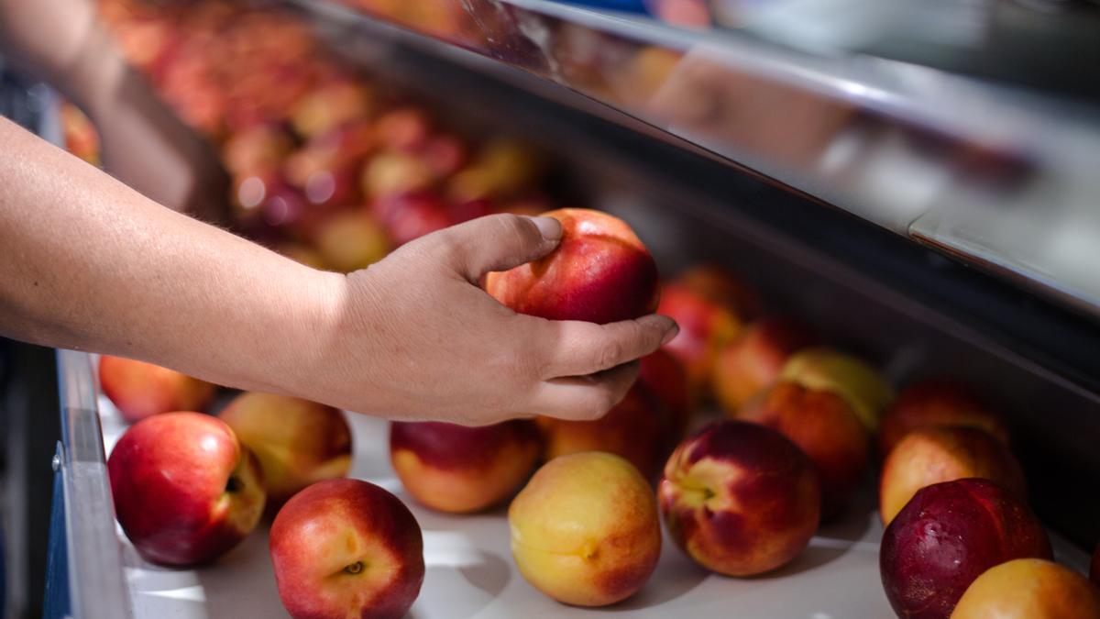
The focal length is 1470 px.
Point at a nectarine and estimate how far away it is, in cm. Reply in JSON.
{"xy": [953, 543], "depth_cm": 59.9}
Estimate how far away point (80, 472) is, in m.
0.611
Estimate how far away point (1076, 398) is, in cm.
69.1
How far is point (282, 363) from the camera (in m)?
0.615
